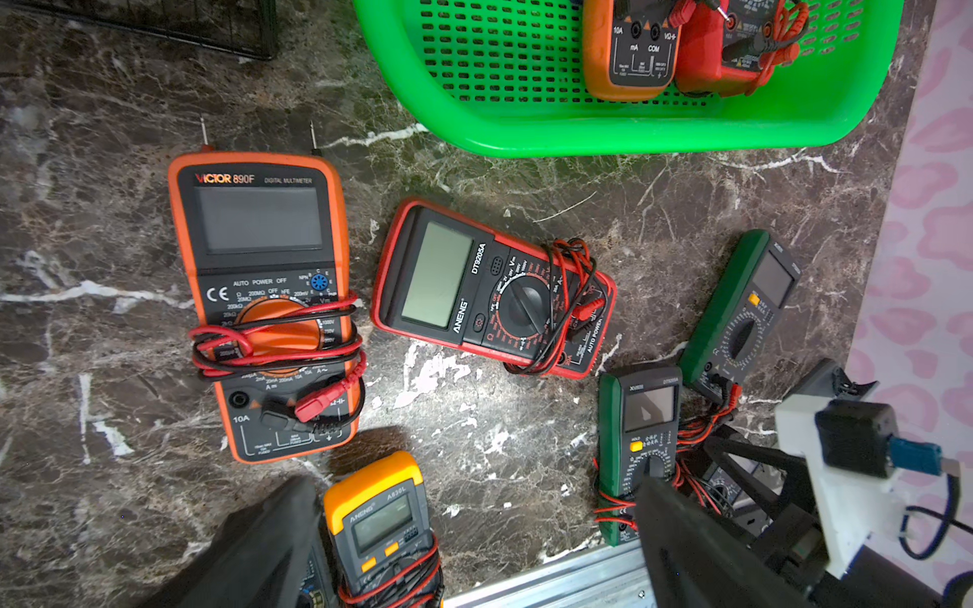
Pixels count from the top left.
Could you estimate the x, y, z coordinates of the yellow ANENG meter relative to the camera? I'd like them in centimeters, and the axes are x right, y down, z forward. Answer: [-7.0, 13.7, 23.9]
